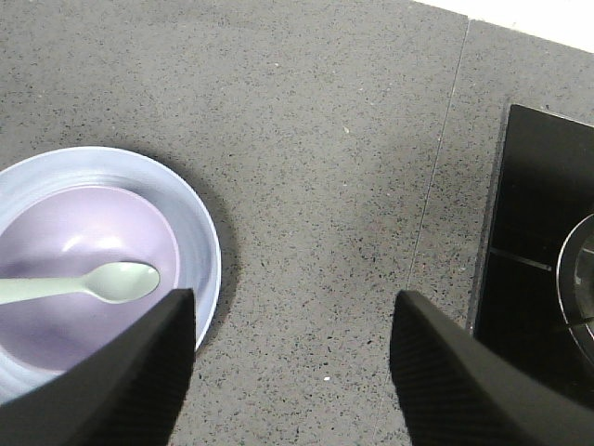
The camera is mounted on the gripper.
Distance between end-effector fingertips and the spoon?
27.8 cm
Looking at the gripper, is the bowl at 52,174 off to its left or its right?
left
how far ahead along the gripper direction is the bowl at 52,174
28.1 cm
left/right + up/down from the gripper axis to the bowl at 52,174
20.7 cm to the left, 4.3 cm down
